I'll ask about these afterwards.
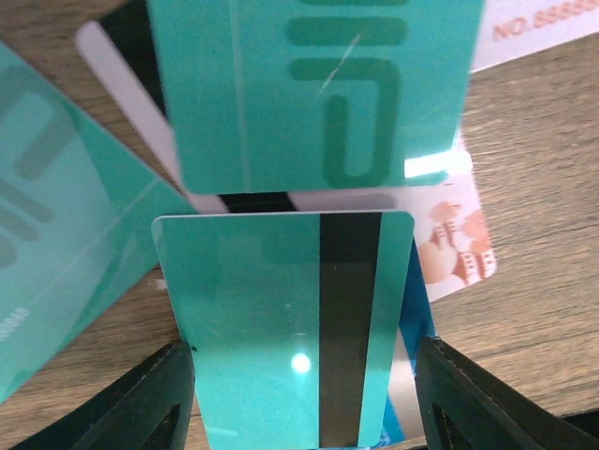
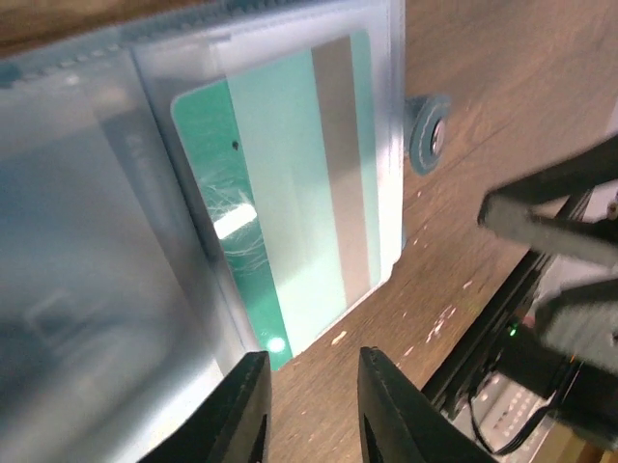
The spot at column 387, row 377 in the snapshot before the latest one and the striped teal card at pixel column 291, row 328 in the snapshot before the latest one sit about 1.3 inches from each other.
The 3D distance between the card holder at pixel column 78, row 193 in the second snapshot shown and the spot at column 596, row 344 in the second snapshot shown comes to 4.6 inches.
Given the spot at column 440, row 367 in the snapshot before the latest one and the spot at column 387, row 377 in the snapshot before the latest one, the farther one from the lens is the spot at column 387, row 377 in the snapshot before the latest one.
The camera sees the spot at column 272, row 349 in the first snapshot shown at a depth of 3.7 inches.
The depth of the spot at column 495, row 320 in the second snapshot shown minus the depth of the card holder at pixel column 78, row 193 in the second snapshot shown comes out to 12.7 inches.
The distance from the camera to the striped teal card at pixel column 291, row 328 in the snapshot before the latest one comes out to 3.6 inches.
